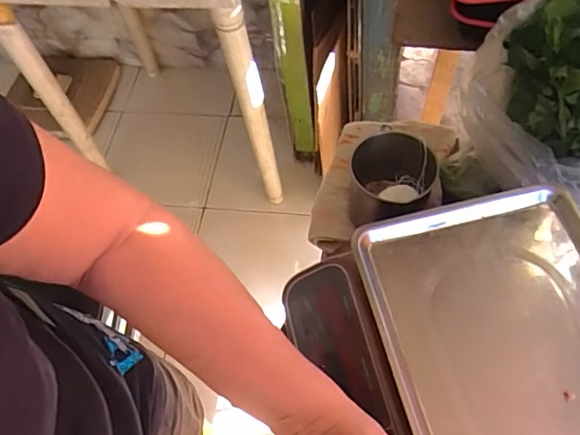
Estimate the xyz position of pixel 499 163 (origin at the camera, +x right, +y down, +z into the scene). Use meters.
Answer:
(0.253, -0.064, 0.592)

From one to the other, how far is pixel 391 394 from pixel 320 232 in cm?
30.5

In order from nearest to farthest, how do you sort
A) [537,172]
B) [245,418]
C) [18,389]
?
[18,389], [537,172], [245,418]

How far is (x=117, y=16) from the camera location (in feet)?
5.793

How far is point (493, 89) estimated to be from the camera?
0.623 meters

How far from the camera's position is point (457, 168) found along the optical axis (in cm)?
71.0

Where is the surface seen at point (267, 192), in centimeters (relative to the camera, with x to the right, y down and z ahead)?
(-6.2, -6.9, 151.0)

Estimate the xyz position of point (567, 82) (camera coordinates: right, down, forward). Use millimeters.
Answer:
(279, -134, 497)

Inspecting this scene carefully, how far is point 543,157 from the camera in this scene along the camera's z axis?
534 millimetres

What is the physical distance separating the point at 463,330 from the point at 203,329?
0.248 metres

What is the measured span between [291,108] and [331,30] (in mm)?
295

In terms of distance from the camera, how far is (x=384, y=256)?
0.491 m

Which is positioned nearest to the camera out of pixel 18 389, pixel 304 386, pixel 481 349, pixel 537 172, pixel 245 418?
pixel 18 389

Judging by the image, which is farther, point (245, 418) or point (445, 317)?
point (245, 418)

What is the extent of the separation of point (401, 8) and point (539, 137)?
0.350 m

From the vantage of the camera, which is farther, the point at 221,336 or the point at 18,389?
the point at 221,336

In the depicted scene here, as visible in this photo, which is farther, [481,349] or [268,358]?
[481,349]

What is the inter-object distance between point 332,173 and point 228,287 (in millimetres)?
442

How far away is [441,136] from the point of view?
2.615ft

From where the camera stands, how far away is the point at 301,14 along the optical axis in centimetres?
117.7

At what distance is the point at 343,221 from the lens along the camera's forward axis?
71.7cm

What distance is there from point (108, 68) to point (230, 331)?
179.4 cm

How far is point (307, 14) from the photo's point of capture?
4.057ft
